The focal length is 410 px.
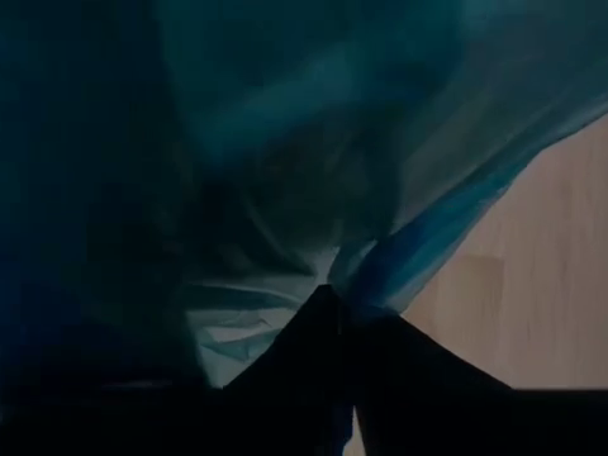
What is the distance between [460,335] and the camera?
0.287m

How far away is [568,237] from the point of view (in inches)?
11.26

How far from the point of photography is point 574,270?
281 millimetres

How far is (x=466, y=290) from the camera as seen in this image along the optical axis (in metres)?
0.292

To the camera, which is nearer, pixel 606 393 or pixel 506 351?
pixel 606 393

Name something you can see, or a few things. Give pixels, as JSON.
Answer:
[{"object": "teal bag", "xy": [280, 166]}]

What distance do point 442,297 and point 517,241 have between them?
0.067 meters

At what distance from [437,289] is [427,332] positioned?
32mm

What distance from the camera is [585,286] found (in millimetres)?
277

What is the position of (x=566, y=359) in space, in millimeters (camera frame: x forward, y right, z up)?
(270, 176, -88)

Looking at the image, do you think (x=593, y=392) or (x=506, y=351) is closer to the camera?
(x=593, y=392)

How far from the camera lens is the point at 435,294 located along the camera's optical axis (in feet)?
0.968

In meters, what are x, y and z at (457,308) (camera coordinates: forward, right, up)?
(0.291, 0.110, -0.058)

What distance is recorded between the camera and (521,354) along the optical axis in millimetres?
277

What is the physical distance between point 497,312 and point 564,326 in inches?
1.71

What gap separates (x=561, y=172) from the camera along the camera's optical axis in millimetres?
295
